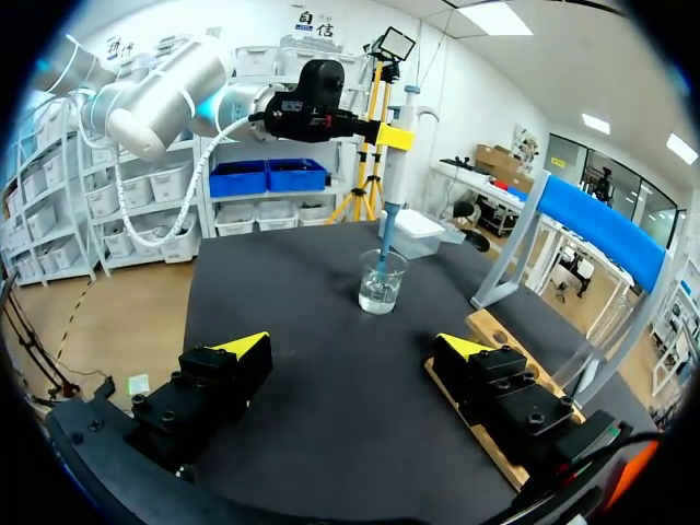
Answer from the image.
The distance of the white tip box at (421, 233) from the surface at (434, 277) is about 10 cm.
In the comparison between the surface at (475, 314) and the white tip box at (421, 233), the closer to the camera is the surface at (475, 314).
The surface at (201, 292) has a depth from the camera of 33 cm.
